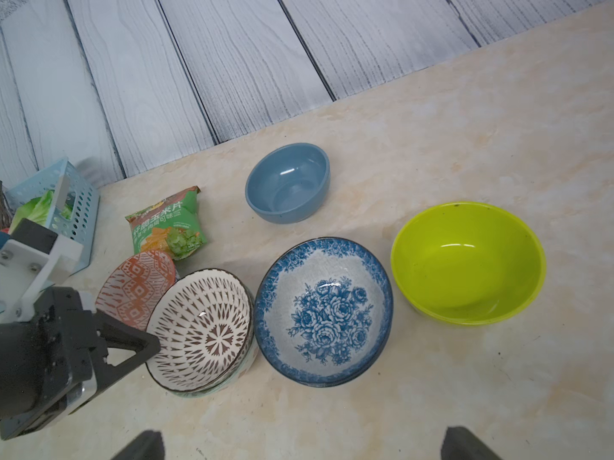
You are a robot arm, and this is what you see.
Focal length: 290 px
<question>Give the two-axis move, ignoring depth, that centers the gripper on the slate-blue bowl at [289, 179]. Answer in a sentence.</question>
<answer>For a straight-on approach to the slate-blue bowl at [289, 179], shift the end effector 16 millimetres left and 10 millimetres up.</answer>
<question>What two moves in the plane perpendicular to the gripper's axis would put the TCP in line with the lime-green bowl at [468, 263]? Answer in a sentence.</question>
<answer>In the end effector's frame, pointing the fingers straight at the lime-green bowl at [468, 263] calls for a shift of 160 millimetres right and 31 millimetres down.</answer>
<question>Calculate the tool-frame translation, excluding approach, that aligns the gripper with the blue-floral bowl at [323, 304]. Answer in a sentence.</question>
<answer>In the end effector's frame, pointing the fingers straight at the blue-floral bowl at [323, 304] calls for a shift of 22 millimetres right and 65 millimetres down.</answer>
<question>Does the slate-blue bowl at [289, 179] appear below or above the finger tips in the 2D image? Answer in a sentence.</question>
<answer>In the 2D image, the slate-blue bowl at [289, 179] is above the finger tips.</answer>
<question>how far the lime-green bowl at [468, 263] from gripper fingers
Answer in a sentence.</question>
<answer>Measured at the fingertips, my distance to the lime-green bowl at [468, 263] is 246 millimetres.</answer>
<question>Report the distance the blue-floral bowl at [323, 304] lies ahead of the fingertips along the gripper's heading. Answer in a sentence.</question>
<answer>The gripper's remaining advance to be level with the blue-floral bowl at [323, 304] is 169 millimetres.</answer>
